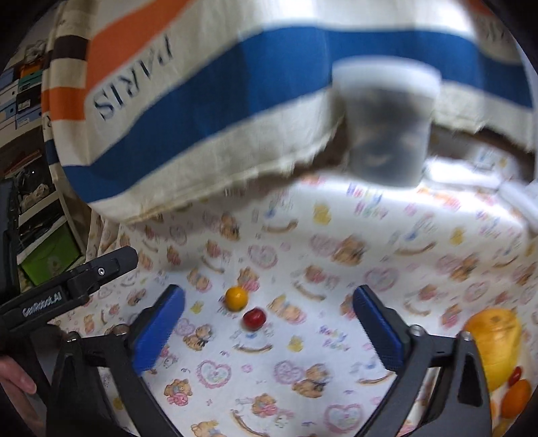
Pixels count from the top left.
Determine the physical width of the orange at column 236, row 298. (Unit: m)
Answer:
Roughly 0.028 metres.
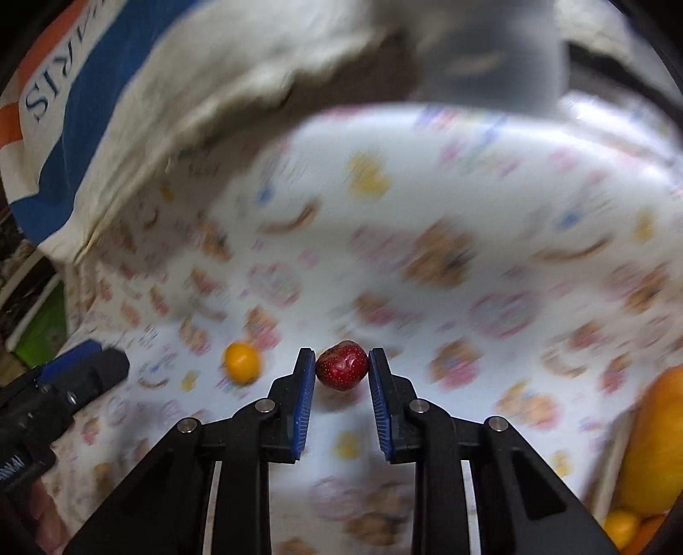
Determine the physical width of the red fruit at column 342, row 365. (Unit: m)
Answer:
Roughly 0.024 metres.
